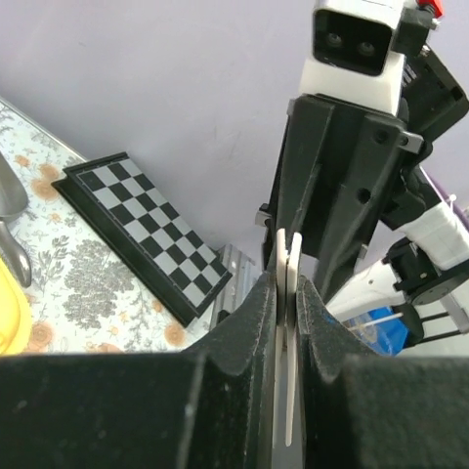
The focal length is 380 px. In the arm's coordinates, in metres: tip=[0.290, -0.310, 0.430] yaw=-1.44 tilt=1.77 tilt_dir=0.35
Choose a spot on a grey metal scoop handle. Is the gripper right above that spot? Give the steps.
Grey metal scoop handle: pixel (17, 256)
Going straight down, the gripper lands: left of the picture
Error right in the picture ~ -0.103 m, after correcting for the viewing angle (in raw pixels, the point is right of the landing spot)
Error up in the picture ~ 0.244 m
Picture right, in the arm's axes = (cos(yaw), sin(yaw)) = (cos(-1.44), sin(-1.44)) = (0.130, -0.991)
Picture up, in the arm's axes = (-sin(yaw), cos(yaw)) = (0.991, 0.130)
Move = error right * picture right + error up * picture up = -0.103 * (0.130, -0.991) + 0.244 * (0.991, 0.130) = (0.228, 0.134) m
Target = tip + move = (0.290, -0.310) + (0.228, 0.134) = (0.518, -0.176) m
Distance to move = sqrt(0.228**2 + 0.134**2) = 0.264 m
Lined up (within 0.02 m)? 0.264 >= 0.02, so no
